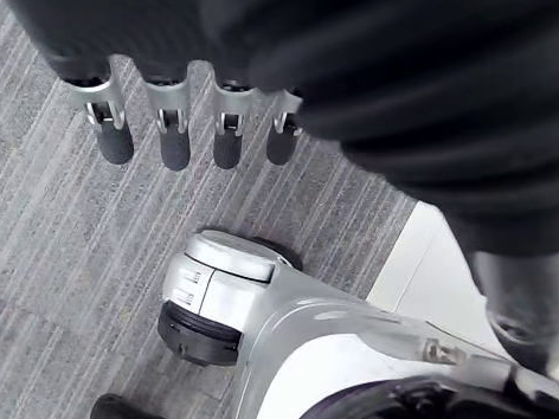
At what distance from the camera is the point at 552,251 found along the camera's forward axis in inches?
3.37

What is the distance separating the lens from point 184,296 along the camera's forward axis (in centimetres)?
29.7

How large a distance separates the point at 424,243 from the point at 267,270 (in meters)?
0.380

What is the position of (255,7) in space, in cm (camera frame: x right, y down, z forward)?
(-0.4, -3.3, 5.8)

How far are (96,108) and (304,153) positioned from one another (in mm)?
513

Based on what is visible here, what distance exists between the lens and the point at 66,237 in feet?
1.840

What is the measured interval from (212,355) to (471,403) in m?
0.259

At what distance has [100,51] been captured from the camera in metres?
0.086

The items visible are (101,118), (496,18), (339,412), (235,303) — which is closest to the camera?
(496,18)

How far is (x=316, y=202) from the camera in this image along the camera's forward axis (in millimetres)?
639

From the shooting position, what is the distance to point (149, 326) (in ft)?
1.949

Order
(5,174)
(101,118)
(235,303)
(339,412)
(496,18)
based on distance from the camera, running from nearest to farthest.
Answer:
(496,18) < (339,412) < (101,118) < (235,303) < (5,174)

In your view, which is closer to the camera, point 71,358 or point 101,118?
point 101,118

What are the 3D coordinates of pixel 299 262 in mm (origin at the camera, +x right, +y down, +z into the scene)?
(35, 93, 637)

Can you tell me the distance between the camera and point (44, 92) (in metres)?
0.543

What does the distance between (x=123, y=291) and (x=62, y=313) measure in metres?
0.100

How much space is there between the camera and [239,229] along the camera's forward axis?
61.4 cm

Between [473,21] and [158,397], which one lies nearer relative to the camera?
[473,21]

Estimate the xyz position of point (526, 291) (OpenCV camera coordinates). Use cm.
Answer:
(6.5, 2.2, 9.8)

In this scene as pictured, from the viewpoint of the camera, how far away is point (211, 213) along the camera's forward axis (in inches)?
23.75

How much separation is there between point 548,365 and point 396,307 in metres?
0.480

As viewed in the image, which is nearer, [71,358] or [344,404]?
[344,404]

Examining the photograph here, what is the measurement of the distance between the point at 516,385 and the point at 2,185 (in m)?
0.667
